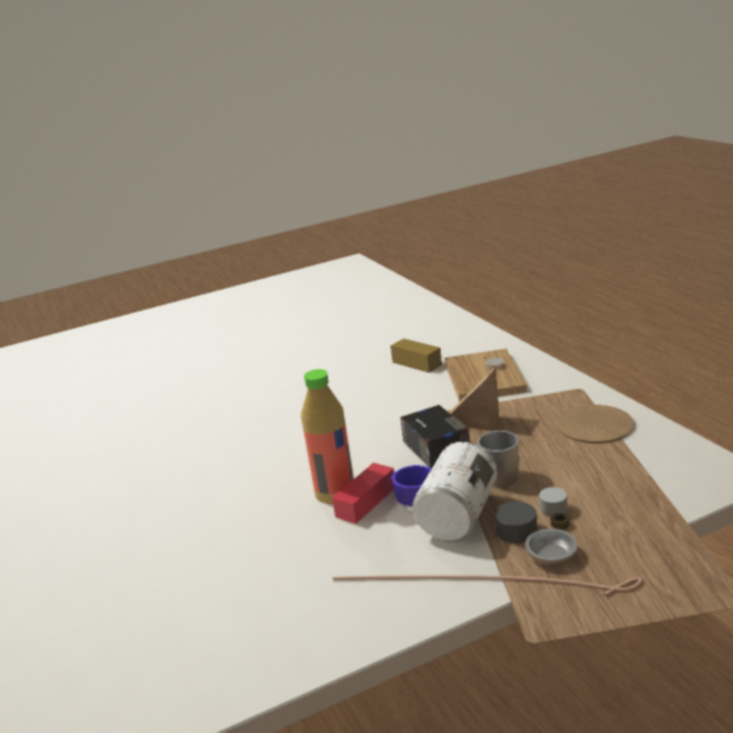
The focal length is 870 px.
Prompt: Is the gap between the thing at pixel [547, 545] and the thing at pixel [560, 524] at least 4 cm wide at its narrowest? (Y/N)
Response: N.

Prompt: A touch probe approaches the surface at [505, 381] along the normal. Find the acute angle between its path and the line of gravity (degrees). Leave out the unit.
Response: 2

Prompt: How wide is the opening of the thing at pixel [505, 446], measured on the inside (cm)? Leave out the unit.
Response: 5

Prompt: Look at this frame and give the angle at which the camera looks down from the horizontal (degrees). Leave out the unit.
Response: 25

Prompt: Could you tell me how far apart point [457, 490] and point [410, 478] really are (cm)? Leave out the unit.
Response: 15

